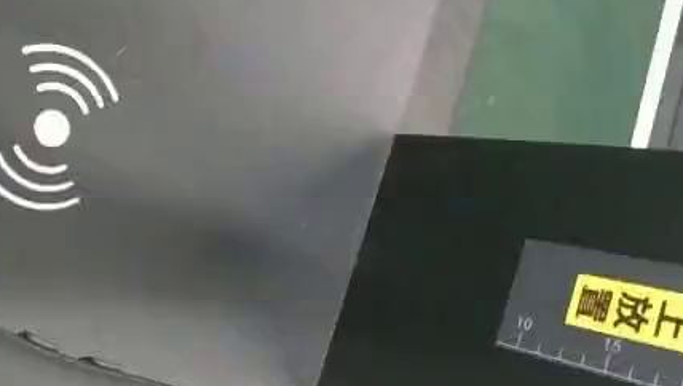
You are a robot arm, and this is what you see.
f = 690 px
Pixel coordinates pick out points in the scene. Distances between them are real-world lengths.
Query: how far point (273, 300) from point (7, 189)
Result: 12.8 cm.
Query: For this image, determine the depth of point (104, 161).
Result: 25.5 cm.
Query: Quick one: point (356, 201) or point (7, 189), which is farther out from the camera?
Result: Point (356, 201).
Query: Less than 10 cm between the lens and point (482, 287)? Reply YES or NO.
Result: NO.
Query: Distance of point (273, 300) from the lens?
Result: 31.9 cm.
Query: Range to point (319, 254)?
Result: 33.9 cm.
